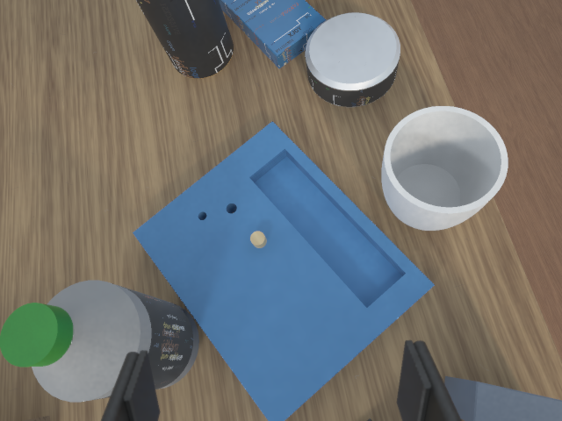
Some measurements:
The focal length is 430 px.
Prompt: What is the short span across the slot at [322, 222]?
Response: 4 centimeters.

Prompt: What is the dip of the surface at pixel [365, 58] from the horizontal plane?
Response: 0 deg.

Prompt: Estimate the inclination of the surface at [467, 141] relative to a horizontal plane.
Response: 86 deg.

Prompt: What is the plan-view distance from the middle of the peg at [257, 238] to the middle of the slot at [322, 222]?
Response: 5 centimeters.

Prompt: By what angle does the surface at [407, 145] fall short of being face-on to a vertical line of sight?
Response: 84 deg.

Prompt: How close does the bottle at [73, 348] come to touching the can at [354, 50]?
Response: 23 centimeters.

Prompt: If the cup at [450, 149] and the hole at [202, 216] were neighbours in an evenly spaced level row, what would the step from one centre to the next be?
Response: 19 centimeters.

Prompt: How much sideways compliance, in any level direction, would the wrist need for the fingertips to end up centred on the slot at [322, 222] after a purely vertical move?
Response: 11 centimeters.

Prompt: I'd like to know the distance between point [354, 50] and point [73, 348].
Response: 32 centimeters.

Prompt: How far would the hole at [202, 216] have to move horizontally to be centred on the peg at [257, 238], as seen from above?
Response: 6 centimeters.

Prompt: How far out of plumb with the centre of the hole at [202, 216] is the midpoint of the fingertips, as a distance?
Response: 15 centimeters.

